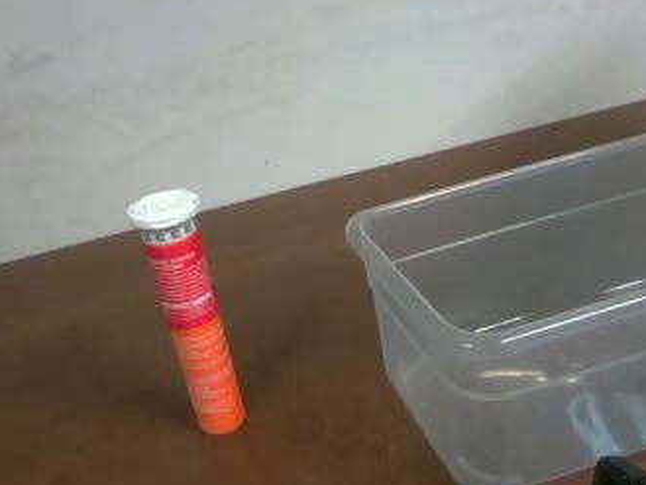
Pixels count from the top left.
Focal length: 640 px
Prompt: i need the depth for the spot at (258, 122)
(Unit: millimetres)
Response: That's 623 mm.

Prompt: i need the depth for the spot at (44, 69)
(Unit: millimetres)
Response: That's 548 mm.

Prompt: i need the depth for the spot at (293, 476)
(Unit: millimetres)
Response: That's 319 mm.

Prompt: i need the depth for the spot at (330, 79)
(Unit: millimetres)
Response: That's 626 mm.

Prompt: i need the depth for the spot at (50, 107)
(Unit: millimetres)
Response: That's 561 mm.

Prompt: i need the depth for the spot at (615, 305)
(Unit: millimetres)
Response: That's 243 mm.

